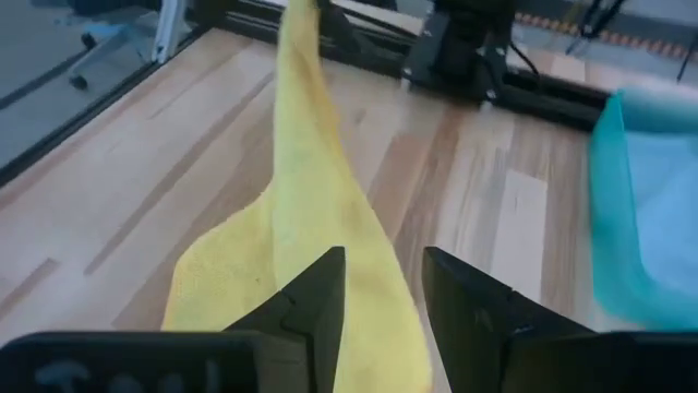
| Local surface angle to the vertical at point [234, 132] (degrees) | 90 |
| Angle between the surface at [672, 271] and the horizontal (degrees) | 2 |
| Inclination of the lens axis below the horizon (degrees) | 52 |
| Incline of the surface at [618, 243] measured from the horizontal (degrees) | 86 |
